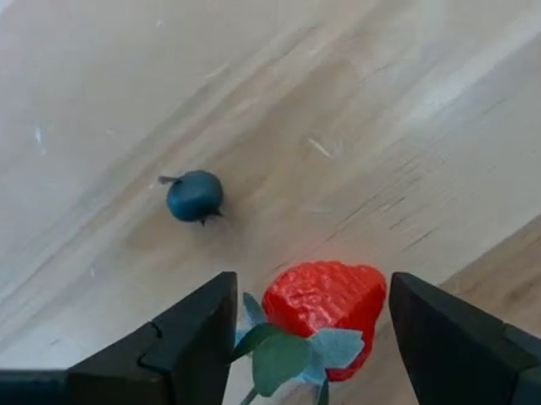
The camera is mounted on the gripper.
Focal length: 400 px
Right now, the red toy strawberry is 1.4 cm from the gripper tips.
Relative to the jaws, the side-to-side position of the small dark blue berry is 3.4 cm to the left.
